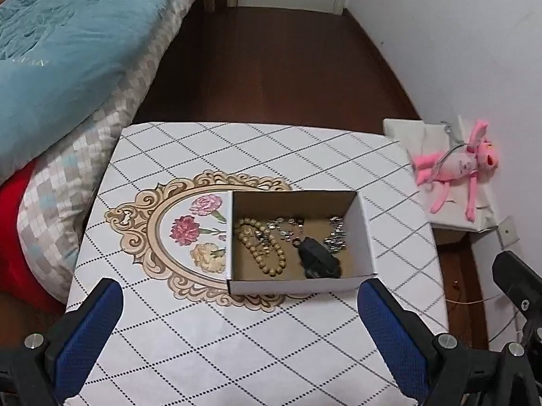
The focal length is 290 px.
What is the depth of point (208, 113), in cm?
122.4
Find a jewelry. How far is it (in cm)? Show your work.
Location: (255, 236)
Opposite edges: (243, 218), (281, 272)
Size in the image = sqrt((281 - 243)^2 + (272 - 218)^2) = 66 px
Physical size: about 9.6 cm
Depth = focal length * physical size / size in the image = 290 * 9.6 / 66 = 42.2 cm
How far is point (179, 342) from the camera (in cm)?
33.0
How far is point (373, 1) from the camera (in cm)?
138.8
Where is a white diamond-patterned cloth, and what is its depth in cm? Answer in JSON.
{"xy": [198, 388], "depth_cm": 29.6}
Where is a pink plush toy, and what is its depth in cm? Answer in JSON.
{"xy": [445, 167], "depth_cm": 75.2}
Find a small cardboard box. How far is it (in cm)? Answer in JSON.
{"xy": [315, 206], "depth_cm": 39.9}
